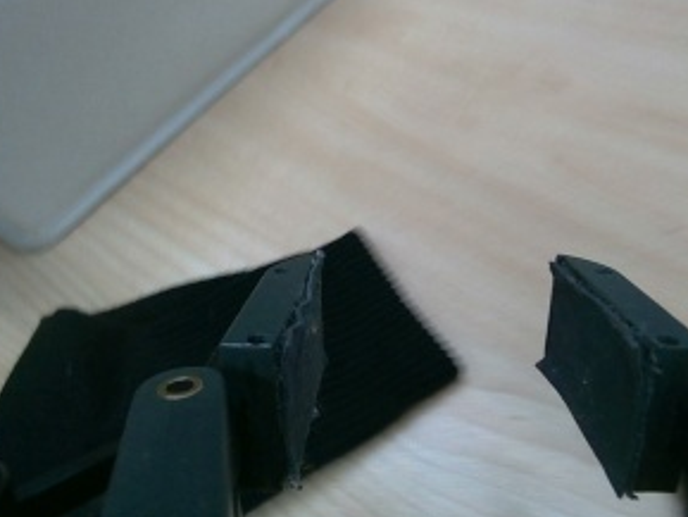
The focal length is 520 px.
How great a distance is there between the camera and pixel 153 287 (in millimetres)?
218

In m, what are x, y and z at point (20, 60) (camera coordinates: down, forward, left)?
(-0.074, 0.205, 0.121)

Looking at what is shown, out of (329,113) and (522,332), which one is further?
(329,113)

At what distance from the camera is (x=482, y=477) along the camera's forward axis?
15.0 centimetres

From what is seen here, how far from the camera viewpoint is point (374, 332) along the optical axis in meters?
0.184

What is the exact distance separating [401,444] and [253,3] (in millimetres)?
240

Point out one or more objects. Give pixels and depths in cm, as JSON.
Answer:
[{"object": "ribbed sock", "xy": [103, 344], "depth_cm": 19.8}]

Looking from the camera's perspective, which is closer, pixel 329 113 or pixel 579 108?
pixel 579 108

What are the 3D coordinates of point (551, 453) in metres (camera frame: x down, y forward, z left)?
(0.059, 0.150, -0.062)

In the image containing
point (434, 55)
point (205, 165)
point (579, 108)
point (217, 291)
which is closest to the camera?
point (217, 291)

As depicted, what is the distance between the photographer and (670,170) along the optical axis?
0.203 m

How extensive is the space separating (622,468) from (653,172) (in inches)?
6.83

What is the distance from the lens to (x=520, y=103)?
0.800ft

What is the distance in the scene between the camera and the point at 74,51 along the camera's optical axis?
21.9cm

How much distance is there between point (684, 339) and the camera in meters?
0.066

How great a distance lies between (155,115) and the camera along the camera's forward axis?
26.3 cm

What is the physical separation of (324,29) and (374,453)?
251 millimetres
